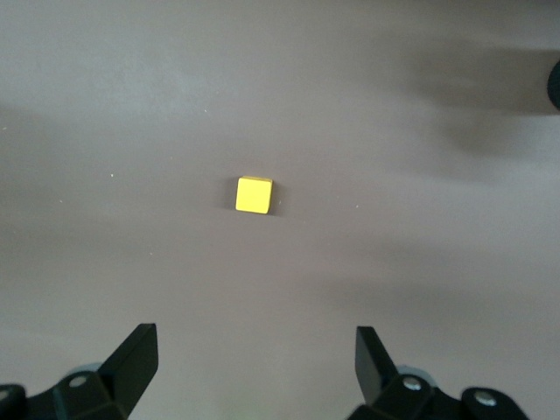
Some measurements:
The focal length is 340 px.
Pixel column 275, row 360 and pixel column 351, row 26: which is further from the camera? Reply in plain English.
The more distant is pixel column 275, row 360.
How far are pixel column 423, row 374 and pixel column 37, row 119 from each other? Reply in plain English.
I get 80.5 centimetres.
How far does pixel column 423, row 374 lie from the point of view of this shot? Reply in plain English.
62.3 centimetres or so.
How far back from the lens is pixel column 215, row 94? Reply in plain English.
That's 53.7 centimetres.
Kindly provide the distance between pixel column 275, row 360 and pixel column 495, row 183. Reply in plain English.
roughly 49.3 centimetres
